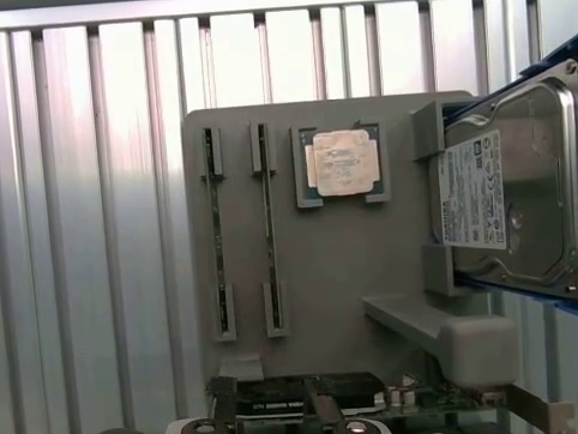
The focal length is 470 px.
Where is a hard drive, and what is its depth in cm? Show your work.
Position in the image: (528, 206)
Edges: (524, 79), (534, 293)
Apparent span = sqrt((534 - 524)^2 + (293 - 79)^2) = 214 px
Real span ≈ 10.2 cm
Depth = focal length * real span / apparent span = 470 * 10.2 / 214 = 22.4 cm
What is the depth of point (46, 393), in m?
0.342
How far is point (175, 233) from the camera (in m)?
0.340
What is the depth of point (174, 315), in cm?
34.2
